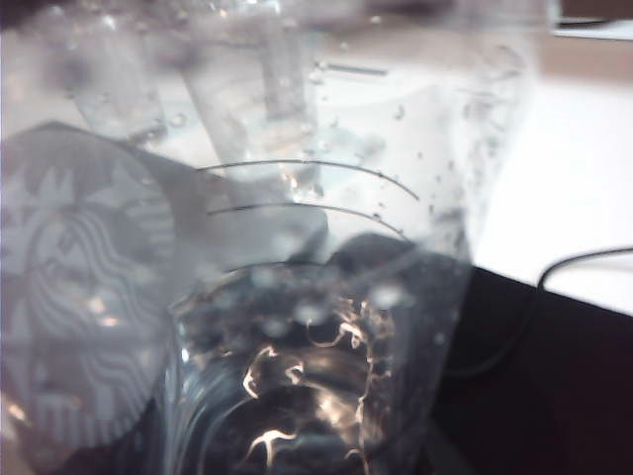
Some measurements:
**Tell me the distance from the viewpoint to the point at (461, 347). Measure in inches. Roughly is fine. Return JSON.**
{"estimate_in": 7}

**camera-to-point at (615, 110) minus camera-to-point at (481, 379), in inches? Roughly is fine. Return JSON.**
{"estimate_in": 6}

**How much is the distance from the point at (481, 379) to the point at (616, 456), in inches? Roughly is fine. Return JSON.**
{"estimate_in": 2}

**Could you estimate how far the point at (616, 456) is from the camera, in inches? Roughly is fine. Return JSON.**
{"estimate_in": 6}

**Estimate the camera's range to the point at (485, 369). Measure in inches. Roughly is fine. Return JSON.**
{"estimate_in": 7}

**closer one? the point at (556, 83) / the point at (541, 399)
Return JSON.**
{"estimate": "point at (541, 399)"}

